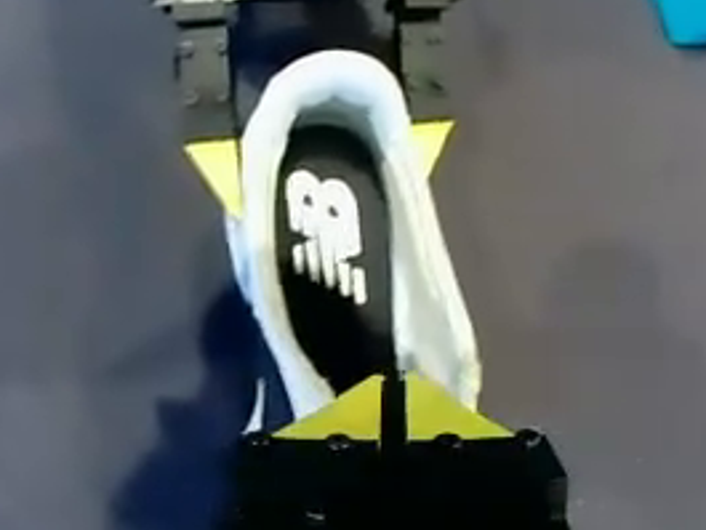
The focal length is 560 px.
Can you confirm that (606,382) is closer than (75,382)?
No

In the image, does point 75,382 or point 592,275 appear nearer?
point 75,382

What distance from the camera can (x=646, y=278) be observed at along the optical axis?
307mm

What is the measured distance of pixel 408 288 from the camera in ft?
0.781

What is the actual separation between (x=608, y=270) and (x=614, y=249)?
13 millimetres

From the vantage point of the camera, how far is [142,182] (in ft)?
0.893

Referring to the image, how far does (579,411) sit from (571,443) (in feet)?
0.065

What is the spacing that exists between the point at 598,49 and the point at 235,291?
259 mm

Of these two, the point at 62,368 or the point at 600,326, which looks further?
the point at 600,326

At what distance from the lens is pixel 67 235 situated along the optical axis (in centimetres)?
26.6

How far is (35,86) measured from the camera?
265mm

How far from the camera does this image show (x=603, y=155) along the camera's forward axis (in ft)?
1.001

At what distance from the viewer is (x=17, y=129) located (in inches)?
10.35

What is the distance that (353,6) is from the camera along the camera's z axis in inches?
11.31

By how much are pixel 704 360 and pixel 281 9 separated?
0.340 metres

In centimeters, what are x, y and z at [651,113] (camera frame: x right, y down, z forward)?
(19.0, -9.2, 31.1)

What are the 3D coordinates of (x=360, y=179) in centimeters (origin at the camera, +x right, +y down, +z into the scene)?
(0.3, -3.8, 24.6)
